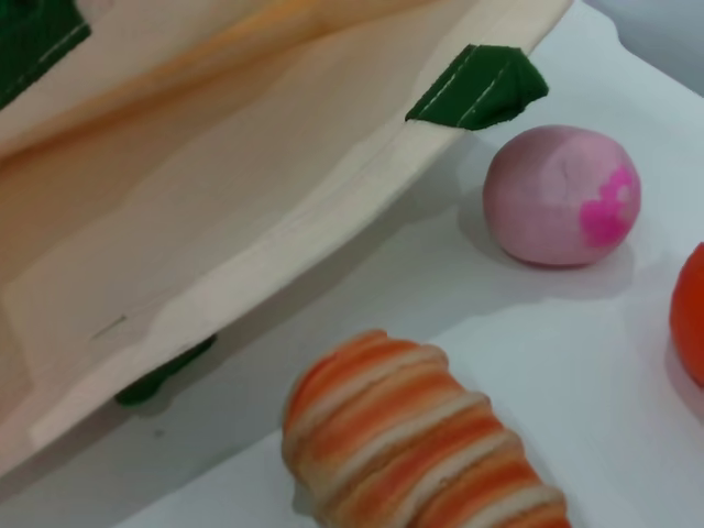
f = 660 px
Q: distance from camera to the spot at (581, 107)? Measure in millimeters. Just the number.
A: 394
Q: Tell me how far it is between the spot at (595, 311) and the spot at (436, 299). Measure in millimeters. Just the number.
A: 66
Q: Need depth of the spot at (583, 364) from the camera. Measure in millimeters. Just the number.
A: 259
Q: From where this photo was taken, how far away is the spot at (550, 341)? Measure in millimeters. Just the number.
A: 268
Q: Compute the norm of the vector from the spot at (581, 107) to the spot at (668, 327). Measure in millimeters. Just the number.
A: 171
